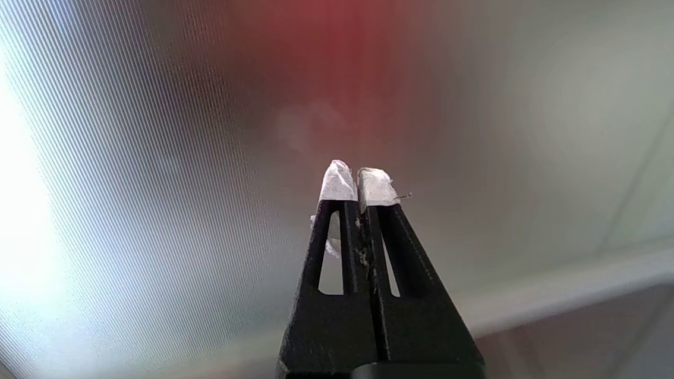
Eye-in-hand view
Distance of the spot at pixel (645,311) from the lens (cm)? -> 39.8 centimeters
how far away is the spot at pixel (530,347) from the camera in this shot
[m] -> 0.429 meters
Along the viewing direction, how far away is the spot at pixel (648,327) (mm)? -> 410 millimeters
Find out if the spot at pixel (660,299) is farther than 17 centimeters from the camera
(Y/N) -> Y
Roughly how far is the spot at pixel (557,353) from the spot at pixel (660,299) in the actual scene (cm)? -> 11.7 centimeters
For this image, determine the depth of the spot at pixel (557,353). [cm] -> 43.8 centimeters
